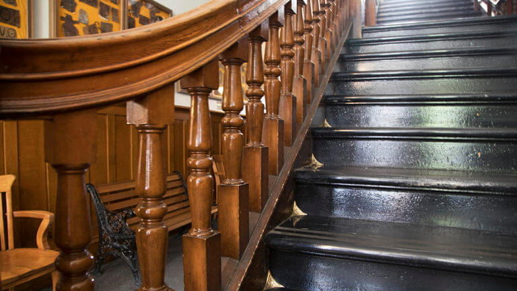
For the baluster @ 233,157 versus the framed picture @ 221,85, closer to the camera is the baluster.
The distance between the lens and the ornate ironwork @ 114,236 is 2.86m.
Between the wooden bench @ 123,212 and the baluster base block @ 233,219, the one that lies farther from the camera is the wooden bench.
The camera sees the spot at 202,27 at a depth of 1.25m.
The distance of the baluster base block @ 233,219 from the wooden bench @ 123,212 is about 1.88m.
The estimated depth of the spot at 108,81 from the camera is 1.10m.
Between the ornate ironwork @ 114,236 and the framed picture @ 221,85, the distance is 2.22m.
